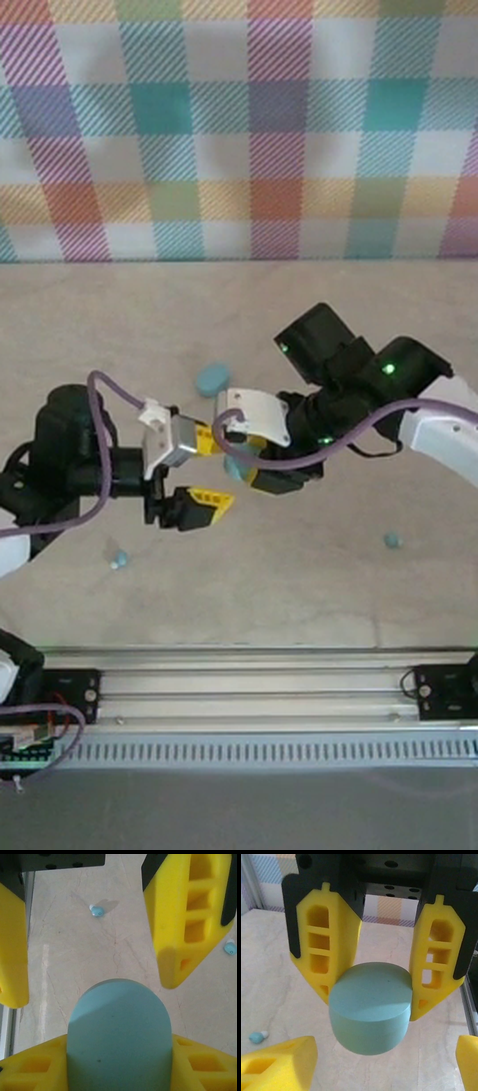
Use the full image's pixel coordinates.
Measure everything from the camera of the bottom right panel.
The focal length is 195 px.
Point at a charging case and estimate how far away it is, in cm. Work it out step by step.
Position in the image: (370, 1019)
Edge pixels: (329, 1008), (410, 1008)
Span in pixels = 410 - 329 = 81 px
Real span ~ 3.5 cm
Depth = focal length * real span / span in pixels = 195 * 3.5 / 81 = 8.4 cm
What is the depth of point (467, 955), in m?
0.087
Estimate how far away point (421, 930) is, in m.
0.086
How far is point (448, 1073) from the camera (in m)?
0.299
